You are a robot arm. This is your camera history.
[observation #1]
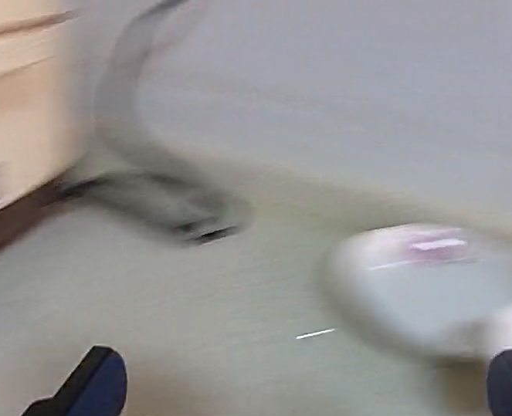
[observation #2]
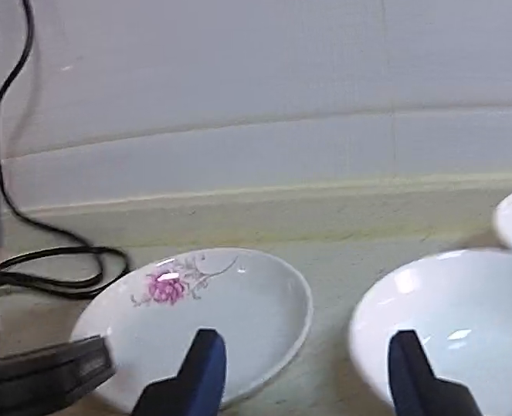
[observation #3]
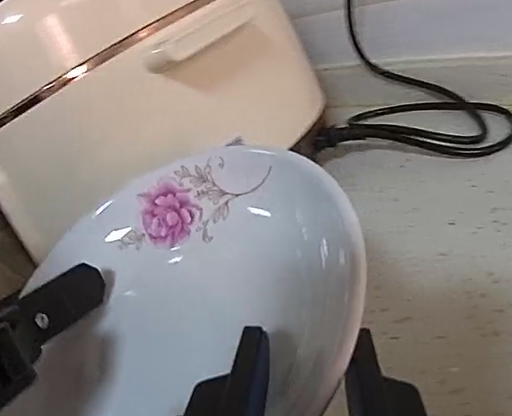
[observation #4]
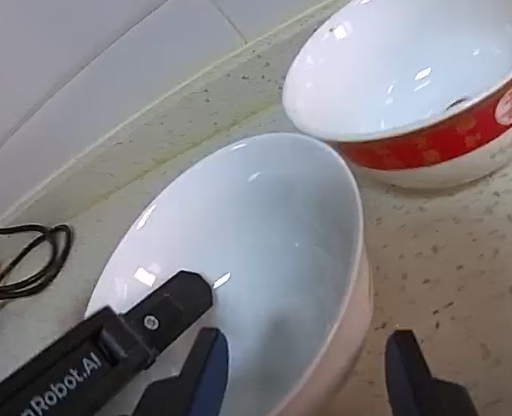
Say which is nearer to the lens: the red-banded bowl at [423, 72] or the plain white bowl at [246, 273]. the plain white bowl
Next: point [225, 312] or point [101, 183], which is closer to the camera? point [225, 312]
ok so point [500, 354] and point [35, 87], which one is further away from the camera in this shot point [35, 87]
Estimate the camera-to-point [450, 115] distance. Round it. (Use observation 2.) 33 centimetres
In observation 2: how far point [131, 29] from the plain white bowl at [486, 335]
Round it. 33 centimetres
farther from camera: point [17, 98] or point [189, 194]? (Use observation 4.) point [17, 98]
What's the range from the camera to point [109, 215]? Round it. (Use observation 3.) 19 centimetres
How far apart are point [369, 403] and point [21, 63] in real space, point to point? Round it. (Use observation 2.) 36 centimetres
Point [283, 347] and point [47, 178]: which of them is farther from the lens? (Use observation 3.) point [47, 178]
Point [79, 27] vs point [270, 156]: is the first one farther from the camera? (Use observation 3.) yes
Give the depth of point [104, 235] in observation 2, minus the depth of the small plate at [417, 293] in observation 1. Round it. 9 centimetres
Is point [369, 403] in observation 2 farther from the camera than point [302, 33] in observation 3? no
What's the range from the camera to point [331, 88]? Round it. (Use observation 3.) 46 centimetres
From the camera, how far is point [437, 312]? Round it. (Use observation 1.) 32 centimetres
